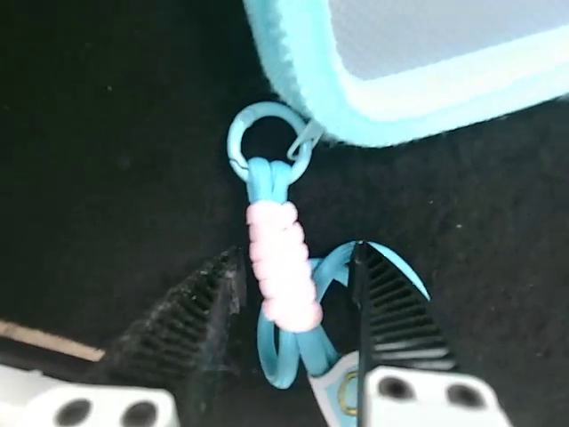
- Given the point at (418, 361) and the point at (409, 201), return the one farther from the camera.
1. the point at (409, 201)
2. the point at (418, 361)
- 1
- If I drew a straight line from the point at (110, 249) to the pink braid at (283, 261), how long would it be?
1. 5 cm
2. 2 cm
3. 4 cm
4. 3 cm
- 1
- What distance is the pink braid at (283, 261) from the camera at?
1. 51 cm
2. 5 cm
3. 24 cm
4. 11 cm
- 4
- How far away from the viewer does the point at (150, 267) sit?
1. 13 cm
2. 22 cm
3. 8 cm
- 1
- Along the viewing direction, how far away is the point at (110, 249)?
1. 41 cm
2. 23 cm
3. 7 cm
4. 13 cm
- 4
- Is the point at (71, 90) nearer to the camera than the point at (418, 236), or the other way round?
1. the point at (71, 90)
2. the point at (418, 236)
- 1
- Need depth of the point at (403, 88) from the camera.
1. 1 cm
2. 2 cm
3. 10 cm
4. 5 cm
- 3
- How far does the point at (150, 267) sit from the point at (409, 201)?
1. 80 cm
2. 38 cm
3. 18 cm
4. 9 cm
- 4
